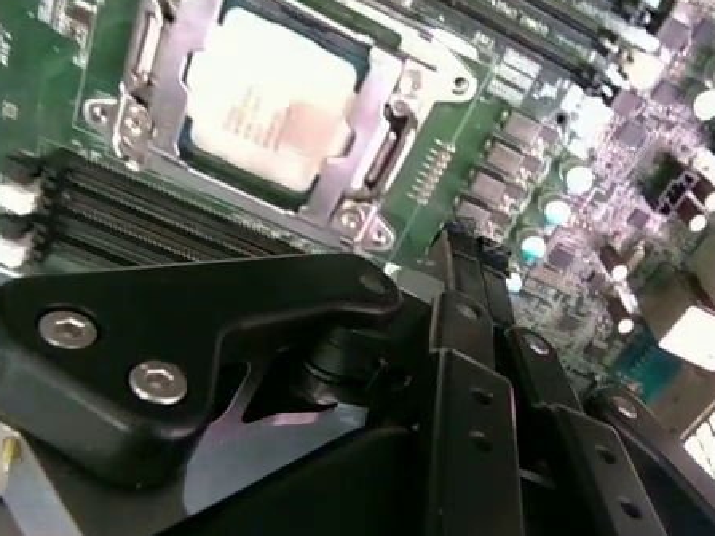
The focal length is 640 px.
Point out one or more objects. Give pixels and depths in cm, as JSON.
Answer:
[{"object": "cpu cover", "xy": [414, 85], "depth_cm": 18.4}]

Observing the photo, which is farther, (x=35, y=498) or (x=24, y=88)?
(x=24, y=88)

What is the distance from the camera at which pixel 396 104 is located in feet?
0.616

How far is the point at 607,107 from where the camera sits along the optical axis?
0.186 m

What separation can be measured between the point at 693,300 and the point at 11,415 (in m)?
0.182

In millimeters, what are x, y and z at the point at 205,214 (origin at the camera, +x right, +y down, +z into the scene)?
(-49, -17, 214)

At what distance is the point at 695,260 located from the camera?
201 millimetres

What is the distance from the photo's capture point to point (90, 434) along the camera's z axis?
6.8 centimetres

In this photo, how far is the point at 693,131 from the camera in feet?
0.611

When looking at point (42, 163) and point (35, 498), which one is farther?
point (42, 163)

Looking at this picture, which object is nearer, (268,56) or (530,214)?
(268,56)

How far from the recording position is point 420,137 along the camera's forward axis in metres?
0.196

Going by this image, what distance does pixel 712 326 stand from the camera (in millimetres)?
185

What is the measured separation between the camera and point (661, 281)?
20.8cm

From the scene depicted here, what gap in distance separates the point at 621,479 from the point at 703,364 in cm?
13.1

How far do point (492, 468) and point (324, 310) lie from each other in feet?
0.125

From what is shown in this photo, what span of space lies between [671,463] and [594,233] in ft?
0.388

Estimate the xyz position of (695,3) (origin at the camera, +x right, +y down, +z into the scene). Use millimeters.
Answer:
(92, -73, 169)
